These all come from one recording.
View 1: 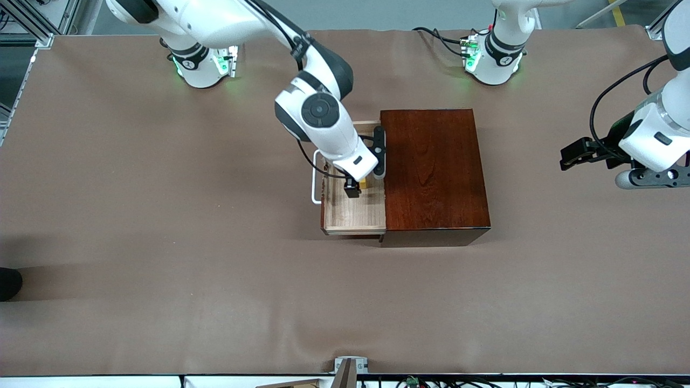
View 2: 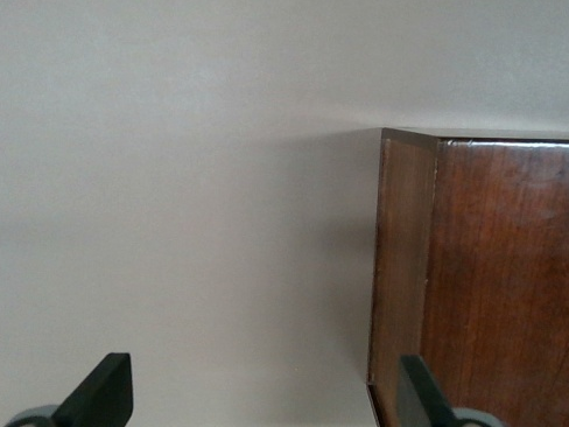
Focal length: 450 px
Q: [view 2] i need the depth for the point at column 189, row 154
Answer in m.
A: approximately 0.548 meters
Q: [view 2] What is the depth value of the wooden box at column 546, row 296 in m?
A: approximately 0.358 meters
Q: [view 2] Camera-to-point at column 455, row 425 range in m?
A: approximately 0.105 meters
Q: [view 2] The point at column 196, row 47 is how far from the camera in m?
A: approximately 0.521 meters
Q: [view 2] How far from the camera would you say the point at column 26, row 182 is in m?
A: approximately 0.558 meters
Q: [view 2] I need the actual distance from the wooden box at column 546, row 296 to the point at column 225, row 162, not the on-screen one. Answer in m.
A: approximately 0.364 meters
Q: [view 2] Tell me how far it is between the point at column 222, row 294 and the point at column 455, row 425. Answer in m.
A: approximately 0.499 meters
